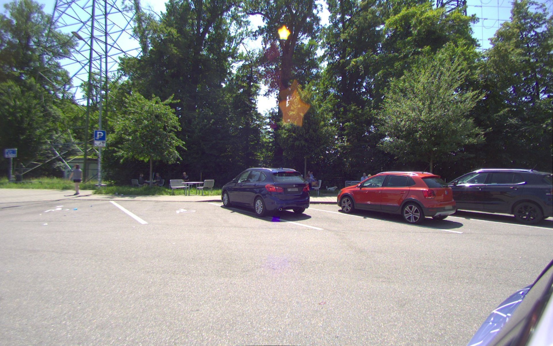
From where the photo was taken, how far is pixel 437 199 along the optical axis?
8007 millimetres

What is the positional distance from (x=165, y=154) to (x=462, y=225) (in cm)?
1635

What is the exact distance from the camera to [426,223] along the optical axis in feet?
26.9

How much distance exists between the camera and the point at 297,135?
1808 centimetres

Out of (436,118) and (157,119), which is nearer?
(436,118)

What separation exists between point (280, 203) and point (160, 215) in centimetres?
396

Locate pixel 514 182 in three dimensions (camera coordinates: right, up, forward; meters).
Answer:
(7.32, -0.37, 8.67)

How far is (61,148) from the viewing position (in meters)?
39.3

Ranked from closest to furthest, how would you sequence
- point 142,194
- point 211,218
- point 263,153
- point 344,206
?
point 211,218 < point 344,206 < point 142,194 < point 263,153

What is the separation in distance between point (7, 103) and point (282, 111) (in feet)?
85.5

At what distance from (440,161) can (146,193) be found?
20618mm

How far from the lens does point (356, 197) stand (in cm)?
1000

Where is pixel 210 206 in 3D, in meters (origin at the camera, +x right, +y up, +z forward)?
(-2.54, -1.42, 11.55)

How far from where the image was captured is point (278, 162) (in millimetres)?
25614

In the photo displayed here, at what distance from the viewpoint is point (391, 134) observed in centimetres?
1827

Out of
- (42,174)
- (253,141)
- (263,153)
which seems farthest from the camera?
(42,174)

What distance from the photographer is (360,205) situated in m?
9.88

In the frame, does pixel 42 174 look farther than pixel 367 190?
Yes

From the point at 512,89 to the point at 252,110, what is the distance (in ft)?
74.7

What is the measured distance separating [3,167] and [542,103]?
58577 mm

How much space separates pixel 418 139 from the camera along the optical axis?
1820cm

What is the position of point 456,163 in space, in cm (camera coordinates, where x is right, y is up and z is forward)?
(1338, 45, 2077)
